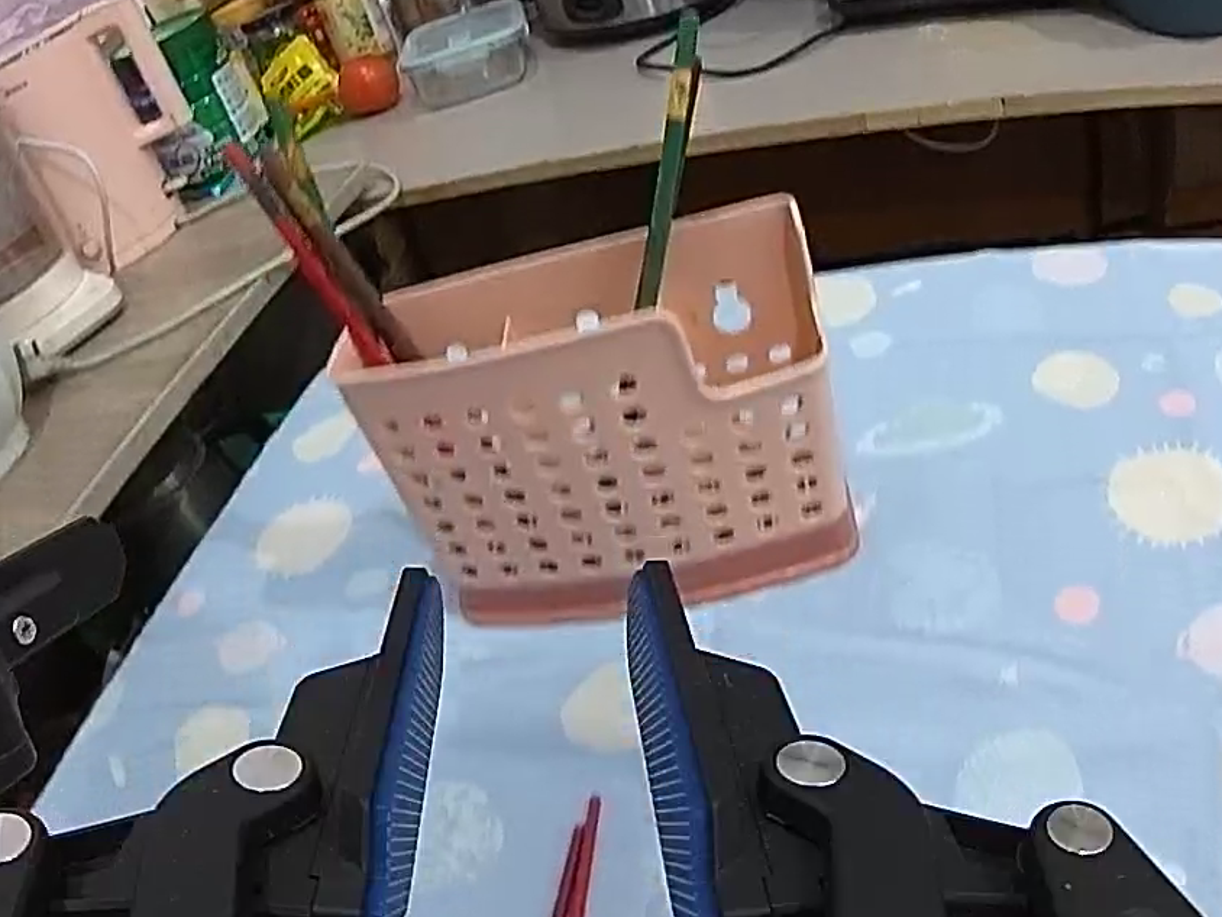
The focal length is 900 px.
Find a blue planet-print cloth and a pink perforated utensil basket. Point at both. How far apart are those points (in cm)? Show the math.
Blue planet-print cloth: at (1180, 635), depth ≈ 26.9 cm
Pink perforated utensil basket: at (601, 439), depth ≈ 33.4 cm
Gap across the image ≈ 23.6 cm
Depth gap = 33.4 - 26.9 = 6.5 cm
Total distance = sqrt(gap across the image^2 + depth gap^2) = sqrt(23.6^2 + 6.5^2) = 24.5 cm
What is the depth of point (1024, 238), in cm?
79.4
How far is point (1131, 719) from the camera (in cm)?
25.3
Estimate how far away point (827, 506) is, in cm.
35.5
